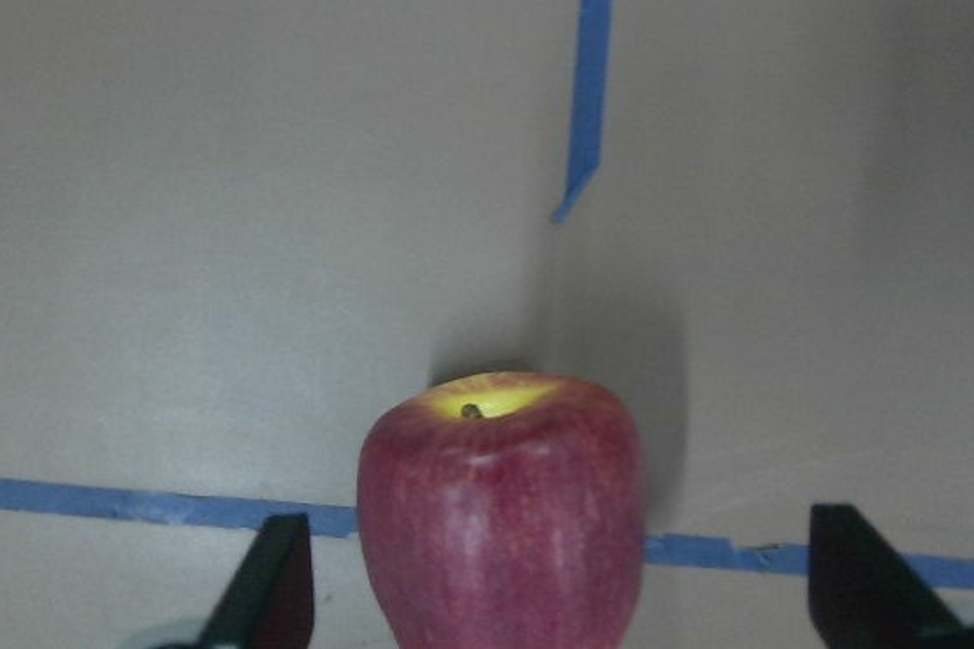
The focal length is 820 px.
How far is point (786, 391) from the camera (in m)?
0.250
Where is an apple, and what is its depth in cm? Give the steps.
Location: (500, 479)
Endpoints: (359, 512), (644, 512)
Size in the image = 644 − 359 = 285 px
Physical size ≈ 7.3 cm
Distance from the camera = focal length × physical size ÷ size in the image = 820 × 7.3 ÷ 285 = 21.0 cm
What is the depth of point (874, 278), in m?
0.248
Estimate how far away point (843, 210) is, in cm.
24.8
